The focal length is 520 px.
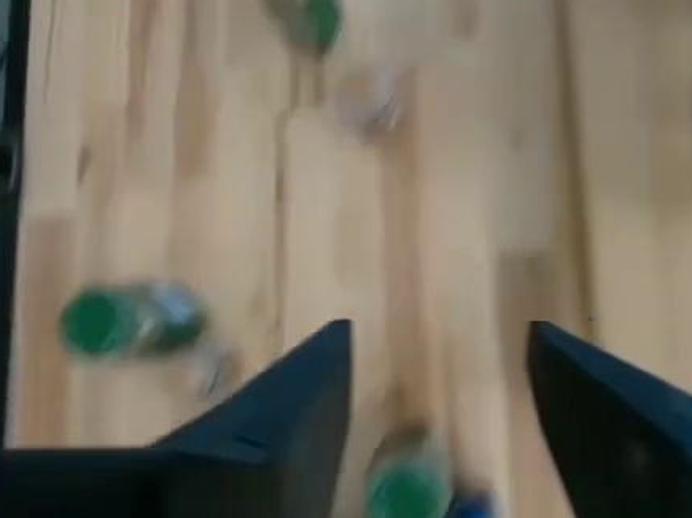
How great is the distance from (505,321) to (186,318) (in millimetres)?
237

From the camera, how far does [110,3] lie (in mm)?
480

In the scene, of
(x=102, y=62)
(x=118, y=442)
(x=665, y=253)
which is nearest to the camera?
(x=665, y=253)

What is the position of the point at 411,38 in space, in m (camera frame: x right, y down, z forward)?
(0.054, -0.182, 0.418)

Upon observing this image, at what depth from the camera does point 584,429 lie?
7.7cm

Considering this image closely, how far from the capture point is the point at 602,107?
0.339m

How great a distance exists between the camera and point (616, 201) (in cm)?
33.1

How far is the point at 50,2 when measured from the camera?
1.619 ft

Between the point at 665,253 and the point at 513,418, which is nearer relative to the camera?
the point at 665,253

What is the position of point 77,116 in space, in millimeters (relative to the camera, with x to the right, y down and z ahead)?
(-236, -126, 475)

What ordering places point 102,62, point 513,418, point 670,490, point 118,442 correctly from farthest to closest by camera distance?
point 102,62 > point 118,442 > point 513,418 > point 670,490

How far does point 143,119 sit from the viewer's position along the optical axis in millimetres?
461

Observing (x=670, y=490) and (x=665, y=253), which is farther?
(x=665, y=253)

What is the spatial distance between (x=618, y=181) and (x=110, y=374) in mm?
419

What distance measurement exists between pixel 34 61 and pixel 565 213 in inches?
19.09

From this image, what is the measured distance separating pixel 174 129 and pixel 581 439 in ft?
1.446

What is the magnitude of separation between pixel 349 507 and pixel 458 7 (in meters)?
0.406

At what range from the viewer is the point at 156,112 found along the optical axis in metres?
0.459

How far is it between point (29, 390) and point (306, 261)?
0.259 metres

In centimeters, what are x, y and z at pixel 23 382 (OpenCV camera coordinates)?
(-26.9, 10.3, 45.8)

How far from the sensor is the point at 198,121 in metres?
0.450

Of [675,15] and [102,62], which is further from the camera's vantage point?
[102,62]

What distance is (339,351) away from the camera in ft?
0.294
